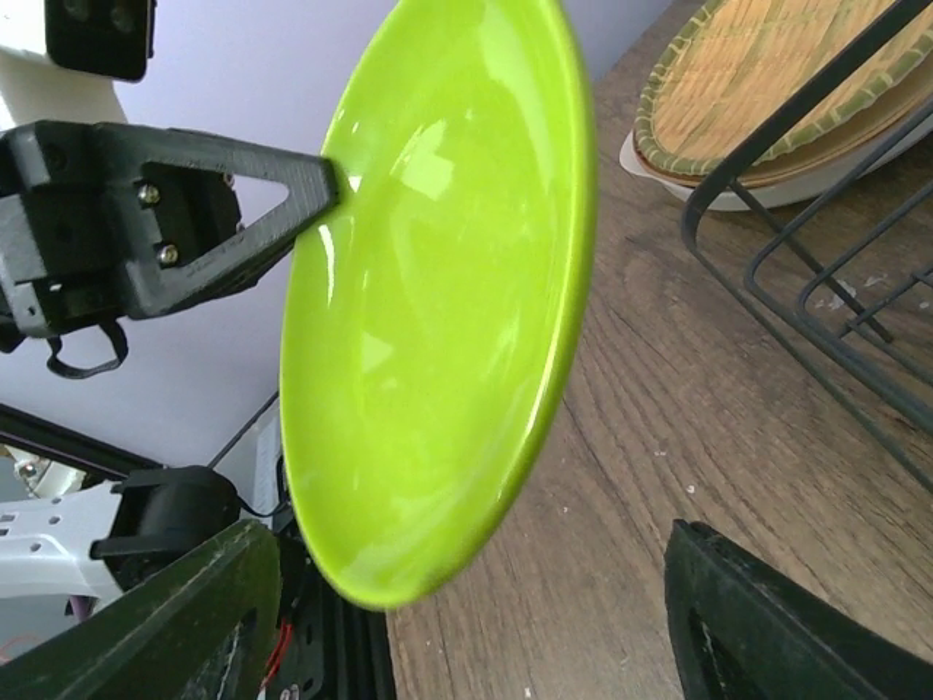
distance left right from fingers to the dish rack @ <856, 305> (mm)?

right 157

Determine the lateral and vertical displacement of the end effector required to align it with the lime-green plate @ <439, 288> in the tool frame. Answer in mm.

left 9, then up 23

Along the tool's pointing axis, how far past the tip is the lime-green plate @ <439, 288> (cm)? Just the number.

7.1

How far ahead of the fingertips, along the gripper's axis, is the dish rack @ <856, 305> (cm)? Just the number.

14.6

